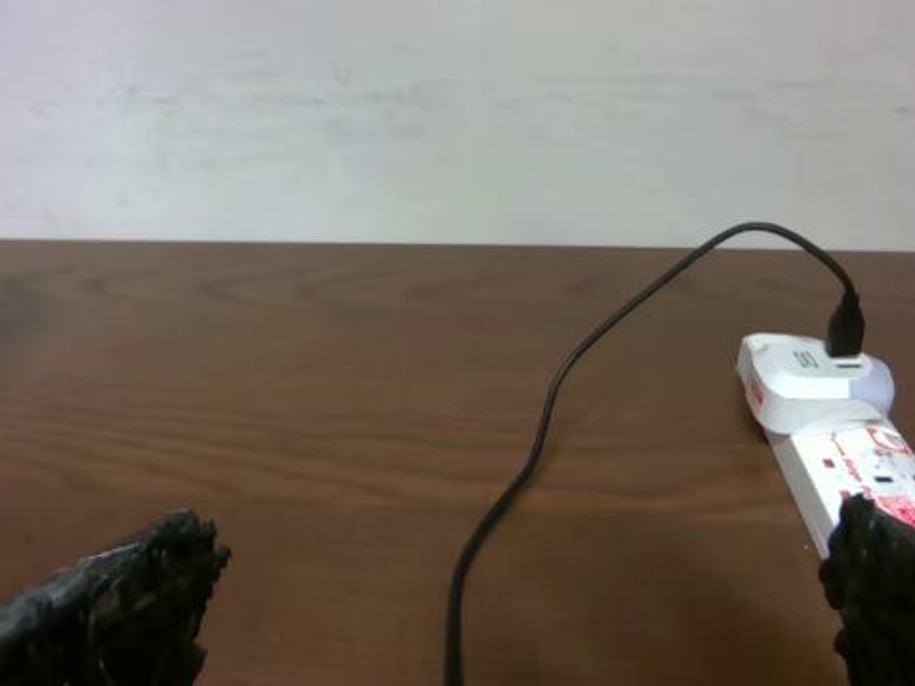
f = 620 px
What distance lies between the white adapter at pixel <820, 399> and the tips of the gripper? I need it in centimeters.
27.7 cm
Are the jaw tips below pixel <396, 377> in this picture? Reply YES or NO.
YES
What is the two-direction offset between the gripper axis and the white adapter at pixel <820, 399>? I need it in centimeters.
16.1 cm to the right; 8.9 cm down
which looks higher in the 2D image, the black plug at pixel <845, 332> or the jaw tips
The black plug at pixel <845, 332>
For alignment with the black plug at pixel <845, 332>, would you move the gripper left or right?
Right
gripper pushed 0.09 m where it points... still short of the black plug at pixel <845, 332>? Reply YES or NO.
YES
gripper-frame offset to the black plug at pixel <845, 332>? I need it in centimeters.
17.8 cm to the right; 6.1 cm down; 22.8 cm forward
